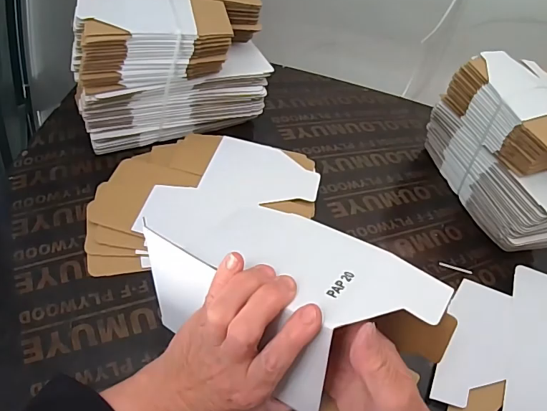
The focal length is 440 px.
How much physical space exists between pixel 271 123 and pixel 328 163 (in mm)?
119

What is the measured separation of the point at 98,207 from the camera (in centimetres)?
50.1

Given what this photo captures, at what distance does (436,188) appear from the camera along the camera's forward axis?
0.661 m

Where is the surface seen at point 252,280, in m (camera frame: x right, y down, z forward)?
(-0.014, 0.046, 0.272)

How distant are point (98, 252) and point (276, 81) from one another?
0.475 metres

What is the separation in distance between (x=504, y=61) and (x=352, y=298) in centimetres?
49.1

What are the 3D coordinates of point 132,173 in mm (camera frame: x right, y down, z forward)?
(-179, -43, 541)

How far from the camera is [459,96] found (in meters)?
0.599

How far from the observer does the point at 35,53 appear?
115.7 cm

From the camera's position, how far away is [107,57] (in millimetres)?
469

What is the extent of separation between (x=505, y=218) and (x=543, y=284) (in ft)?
0.359

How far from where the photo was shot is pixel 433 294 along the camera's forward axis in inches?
11.24

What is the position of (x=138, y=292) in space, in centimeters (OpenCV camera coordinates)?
(-14.2, 8.7, 44.0)

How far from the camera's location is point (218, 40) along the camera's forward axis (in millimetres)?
509

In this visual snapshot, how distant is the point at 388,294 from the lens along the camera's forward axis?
0.279 meters

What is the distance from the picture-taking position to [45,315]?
1.309 ft

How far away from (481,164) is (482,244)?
0.118 meters
